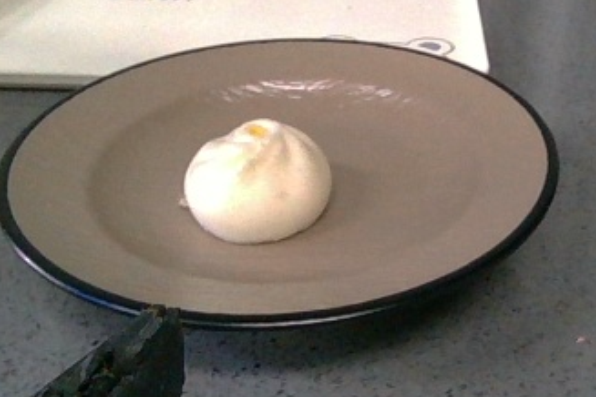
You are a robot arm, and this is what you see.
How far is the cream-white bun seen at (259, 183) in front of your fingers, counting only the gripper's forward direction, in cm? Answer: 15.8 cm.
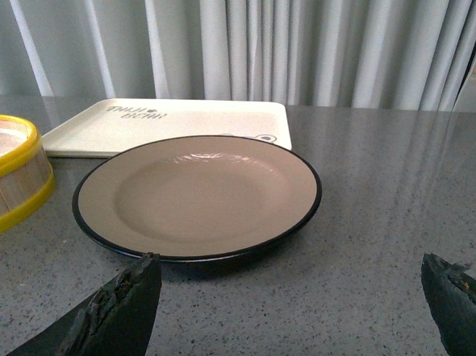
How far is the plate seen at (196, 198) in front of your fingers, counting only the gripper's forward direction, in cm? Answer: 21.3 cm.
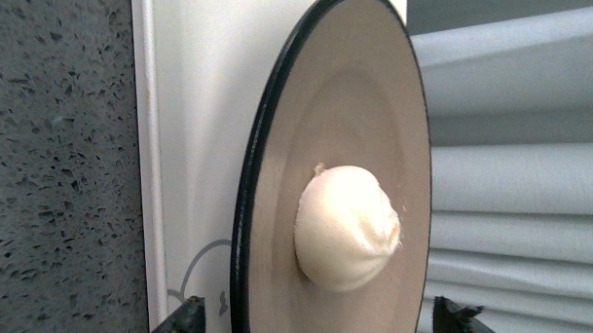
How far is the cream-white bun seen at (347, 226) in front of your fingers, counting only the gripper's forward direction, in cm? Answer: 6.3 cm.
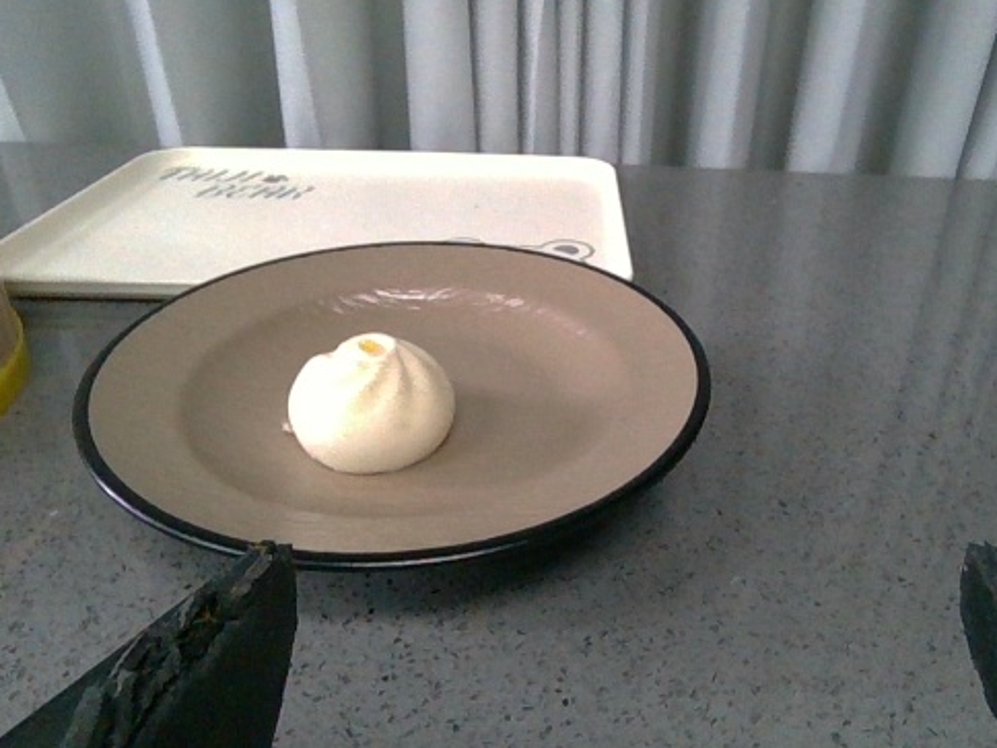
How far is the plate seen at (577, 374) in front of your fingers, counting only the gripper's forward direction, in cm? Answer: 22.1 cm.
